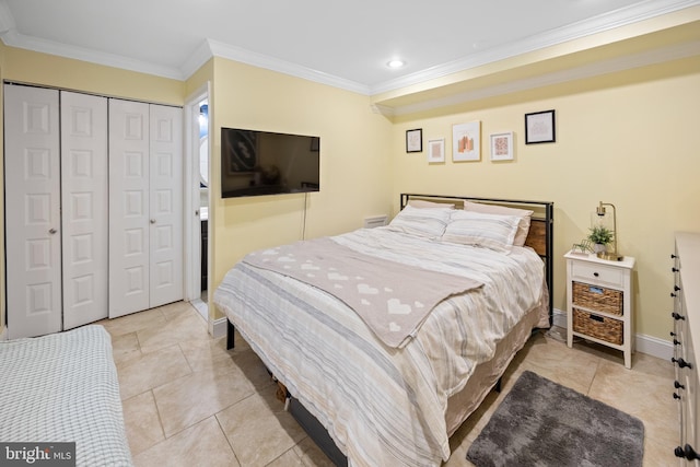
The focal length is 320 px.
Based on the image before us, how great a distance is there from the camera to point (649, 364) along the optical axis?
96.4 inches

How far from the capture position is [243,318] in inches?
88.6

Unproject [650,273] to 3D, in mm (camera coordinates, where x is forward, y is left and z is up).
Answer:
(2570, -2409, -325)

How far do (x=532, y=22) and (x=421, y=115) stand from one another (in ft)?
5.60

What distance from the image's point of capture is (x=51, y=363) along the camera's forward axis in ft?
3.86

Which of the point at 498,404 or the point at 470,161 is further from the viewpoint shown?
the point at 470,161

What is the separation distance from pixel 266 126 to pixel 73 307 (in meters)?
2.51

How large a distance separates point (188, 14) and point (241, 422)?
2782mm

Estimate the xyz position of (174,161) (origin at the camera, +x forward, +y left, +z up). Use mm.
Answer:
(3486, 1911, 786)

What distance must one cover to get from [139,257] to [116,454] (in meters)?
2.99

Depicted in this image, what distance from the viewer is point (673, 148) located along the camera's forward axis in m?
2.40

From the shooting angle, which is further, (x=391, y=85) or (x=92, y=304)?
(x=391, y=85)

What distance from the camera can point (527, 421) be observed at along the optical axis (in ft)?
6.19

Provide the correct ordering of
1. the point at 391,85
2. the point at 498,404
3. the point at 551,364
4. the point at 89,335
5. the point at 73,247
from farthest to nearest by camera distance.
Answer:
the point at 391,85 > the point at 73,247 > the point at 551,364 > the point at 498,404 > the point at 89,335

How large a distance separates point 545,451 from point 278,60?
3610 mm

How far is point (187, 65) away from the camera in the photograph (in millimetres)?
3203

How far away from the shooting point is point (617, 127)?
8.63 feet

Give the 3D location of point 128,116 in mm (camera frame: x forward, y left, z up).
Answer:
(3160, 2185, 1155)

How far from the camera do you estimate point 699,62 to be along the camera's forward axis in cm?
229

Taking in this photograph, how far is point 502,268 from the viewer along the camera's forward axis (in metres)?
2.23

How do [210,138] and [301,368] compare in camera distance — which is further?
[210,138]

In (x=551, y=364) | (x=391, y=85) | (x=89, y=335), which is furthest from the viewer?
(x=391, y=85)

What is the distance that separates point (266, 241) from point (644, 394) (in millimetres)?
3183
